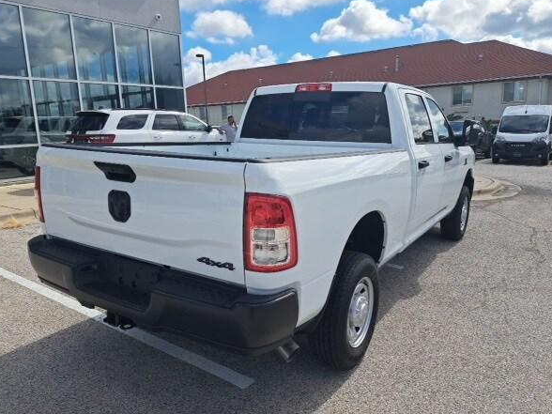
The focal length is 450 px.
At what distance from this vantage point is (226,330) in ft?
7.12

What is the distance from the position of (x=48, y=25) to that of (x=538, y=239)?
12.7 metres

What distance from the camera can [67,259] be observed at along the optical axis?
2.83 metres

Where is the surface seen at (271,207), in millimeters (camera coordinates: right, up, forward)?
(-20, 0, 2129)

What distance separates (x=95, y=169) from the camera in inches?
107

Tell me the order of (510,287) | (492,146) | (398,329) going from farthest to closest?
(492,146), (510,287), (398,329)

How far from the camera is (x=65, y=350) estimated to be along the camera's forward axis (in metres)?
3.31

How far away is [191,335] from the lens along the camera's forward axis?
231cm

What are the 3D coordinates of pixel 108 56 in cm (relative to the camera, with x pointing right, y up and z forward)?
(-516, 462, 1363)

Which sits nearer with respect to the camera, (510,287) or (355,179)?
(355,179)

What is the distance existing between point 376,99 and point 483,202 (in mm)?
5876

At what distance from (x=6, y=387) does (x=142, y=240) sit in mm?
1390

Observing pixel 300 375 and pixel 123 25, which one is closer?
pixel 300 375

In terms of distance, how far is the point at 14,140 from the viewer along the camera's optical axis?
11.6 m

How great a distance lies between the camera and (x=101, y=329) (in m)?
3.65

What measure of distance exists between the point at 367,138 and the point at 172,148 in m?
1.74

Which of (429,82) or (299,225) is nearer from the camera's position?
(299,225)

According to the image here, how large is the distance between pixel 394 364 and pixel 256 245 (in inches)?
62.0

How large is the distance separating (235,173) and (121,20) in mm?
13606

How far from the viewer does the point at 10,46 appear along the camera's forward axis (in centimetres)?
1149

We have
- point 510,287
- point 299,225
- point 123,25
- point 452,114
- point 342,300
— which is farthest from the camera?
point 452,114

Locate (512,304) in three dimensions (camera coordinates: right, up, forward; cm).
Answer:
(213, -88, 404)

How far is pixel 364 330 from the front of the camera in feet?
10.3
